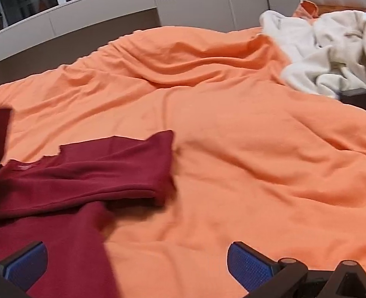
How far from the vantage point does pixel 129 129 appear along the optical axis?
574 mm

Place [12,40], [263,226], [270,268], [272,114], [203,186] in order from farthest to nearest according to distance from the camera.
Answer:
[12,40], [272,114], [203,186], [263,226], [270,268]

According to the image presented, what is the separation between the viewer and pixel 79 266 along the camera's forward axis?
21.4cm

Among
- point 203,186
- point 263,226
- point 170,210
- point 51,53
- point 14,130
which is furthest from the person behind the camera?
point 51,53

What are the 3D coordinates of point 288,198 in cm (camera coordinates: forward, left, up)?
(30.4, -12.2, -5.3)

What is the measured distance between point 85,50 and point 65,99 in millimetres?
1170

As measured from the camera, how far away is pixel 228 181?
37.5cm

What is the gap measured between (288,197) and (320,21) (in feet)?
2.145

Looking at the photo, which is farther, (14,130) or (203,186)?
(14,130)

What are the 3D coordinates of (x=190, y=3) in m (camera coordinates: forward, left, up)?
(1.715, -0.085, 0.969)

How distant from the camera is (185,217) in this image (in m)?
0.317

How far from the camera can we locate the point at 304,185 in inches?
12.47

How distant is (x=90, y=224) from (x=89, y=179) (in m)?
0.116

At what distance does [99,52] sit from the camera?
3.144 ft

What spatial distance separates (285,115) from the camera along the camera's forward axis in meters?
0.407

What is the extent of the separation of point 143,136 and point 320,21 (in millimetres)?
634

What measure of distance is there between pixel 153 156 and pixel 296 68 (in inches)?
15.49

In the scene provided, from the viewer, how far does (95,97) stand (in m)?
0.853

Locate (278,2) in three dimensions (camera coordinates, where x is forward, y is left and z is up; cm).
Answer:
(176.6, -72.2, 105.9)

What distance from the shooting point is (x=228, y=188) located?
0.364 metres

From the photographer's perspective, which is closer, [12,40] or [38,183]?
[38,183]

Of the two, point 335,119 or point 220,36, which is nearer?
point 335,119
